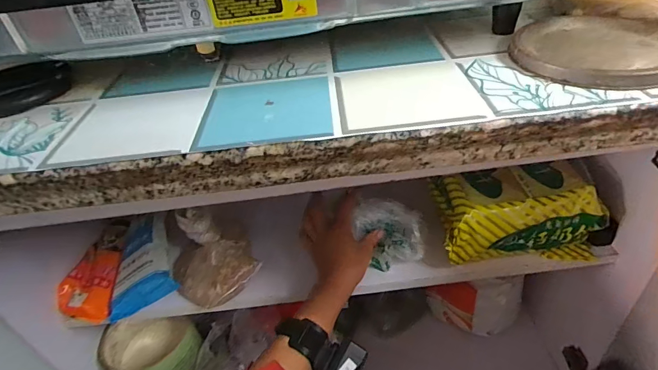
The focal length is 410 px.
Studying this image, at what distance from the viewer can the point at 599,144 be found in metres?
0.276

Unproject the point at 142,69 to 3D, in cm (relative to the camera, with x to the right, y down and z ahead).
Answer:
(-17.8, -11.0, 39.3)

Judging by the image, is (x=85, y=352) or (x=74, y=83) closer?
(x=74, y=83)

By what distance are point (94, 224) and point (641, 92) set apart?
64.3 centimetres

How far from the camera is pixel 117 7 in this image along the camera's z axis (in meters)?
0.306

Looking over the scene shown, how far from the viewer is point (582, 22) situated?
35.0cm

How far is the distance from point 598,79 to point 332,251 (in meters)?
0.342

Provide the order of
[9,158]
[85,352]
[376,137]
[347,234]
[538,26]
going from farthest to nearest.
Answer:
[85,352], [347,234], [538,26], [9,158], [376,137]

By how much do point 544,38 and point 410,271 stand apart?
1.079 ft

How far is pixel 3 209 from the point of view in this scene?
294 mm

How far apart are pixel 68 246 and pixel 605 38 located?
2.175ft

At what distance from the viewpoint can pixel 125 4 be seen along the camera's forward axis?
306 millimetres

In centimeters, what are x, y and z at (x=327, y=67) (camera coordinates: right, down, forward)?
(-0.1, -10.0, 34.8)

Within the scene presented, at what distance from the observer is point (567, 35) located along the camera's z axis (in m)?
0.337

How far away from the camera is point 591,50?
0.308m

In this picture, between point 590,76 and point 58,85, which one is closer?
point 590,76

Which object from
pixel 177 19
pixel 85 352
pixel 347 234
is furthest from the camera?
pixel 85 352

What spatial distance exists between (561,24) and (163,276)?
0.529 meters

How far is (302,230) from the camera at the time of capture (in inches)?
22.93

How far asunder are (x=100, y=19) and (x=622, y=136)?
0.385 meters

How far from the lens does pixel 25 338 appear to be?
0.548 meters

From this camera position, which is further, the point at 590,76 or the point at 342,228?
the point at 342,228

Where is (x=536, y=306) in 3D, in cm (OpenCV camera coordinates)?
(39.6, 23.3, 76.3)
